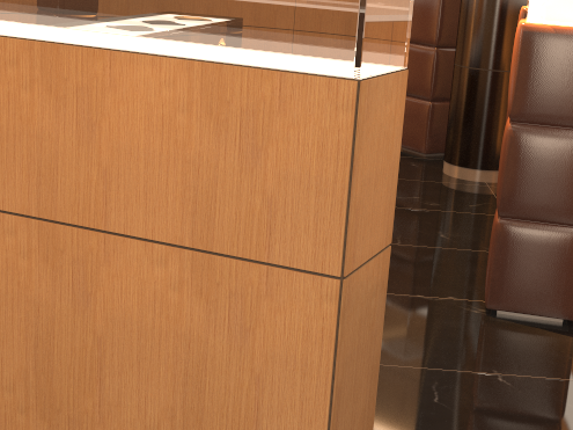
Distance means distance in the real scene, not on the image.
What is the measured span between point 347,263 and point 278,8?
676 mm

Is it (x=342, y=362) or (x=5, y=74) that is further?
(x=5, y=74)

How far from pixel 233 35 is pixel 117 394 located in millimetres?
1114

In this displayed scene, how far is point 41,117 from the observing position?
293 cm

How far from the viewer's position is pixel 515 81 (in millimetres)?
4982

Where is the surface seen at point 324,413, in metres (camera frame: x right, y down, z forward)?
(0.10, 0.53, 2.76)

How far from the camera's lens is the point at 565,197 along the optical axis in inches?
199

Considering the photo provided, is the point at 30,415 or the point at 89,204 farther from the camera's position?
the point at 30,415

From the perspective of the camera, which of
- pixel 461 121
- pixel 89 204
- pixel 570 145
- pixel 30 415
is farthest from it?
pixel 461 121

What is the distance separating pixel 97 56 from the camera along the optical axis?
2.82 m

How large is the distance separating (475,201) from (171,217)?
531cm

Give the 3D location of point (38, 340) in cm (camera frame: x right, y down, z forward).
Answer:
(-74, 37, 310)

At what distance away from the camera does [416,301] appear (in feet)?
17.8

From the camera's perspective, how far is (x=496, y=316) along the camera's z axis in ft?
17.3

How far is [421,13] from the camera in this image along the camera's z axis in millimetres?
9242

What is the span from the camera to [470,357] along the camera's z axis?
15.4 feet

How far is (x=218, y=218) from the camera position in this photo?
2767 millimetres

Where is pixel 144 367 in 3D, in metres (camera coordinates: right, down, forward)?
(-0.41, 0.44, 2.96)

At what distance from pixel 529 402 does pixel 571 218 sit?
3.88 feet

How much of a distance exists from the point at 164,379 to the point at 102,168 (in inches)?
24.6

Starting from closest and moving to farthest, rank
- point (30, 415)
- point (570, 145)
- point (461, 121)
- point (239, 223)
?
point (239, 223) → point (30, 415) → point (570, 145) → point (461, 121)

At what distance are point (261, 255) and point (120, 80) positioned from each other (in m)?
0.61

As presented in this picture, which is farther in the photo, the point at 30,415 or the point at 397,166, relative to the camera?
the point at 30,415
